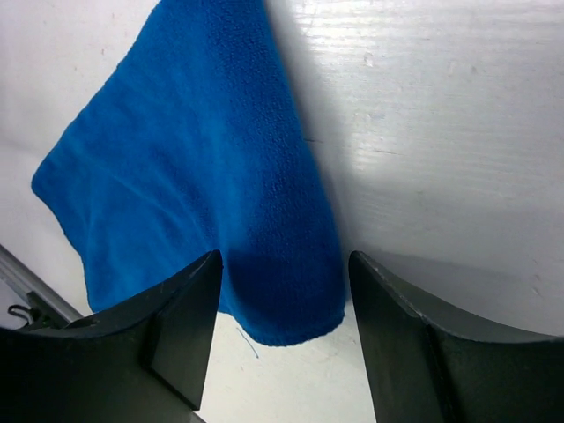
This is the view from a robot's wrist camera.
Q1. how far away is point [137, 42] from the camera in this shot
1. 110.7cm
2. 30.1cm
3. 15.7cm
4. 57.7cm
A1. 3

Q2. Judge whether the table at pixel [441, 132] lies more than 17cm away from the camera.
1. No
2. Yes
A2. 1

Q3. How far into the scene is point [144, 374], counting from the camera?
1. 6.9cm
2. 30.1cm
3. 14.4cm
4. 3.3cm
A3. 1

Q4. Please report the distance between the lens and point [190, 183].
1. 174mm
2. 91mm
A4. 1

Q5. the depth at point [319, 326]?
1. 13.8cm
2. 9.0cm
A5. 1

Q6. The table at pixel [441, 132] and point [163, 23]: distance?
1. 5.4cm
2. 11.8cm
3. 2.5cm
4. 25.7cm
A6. 2

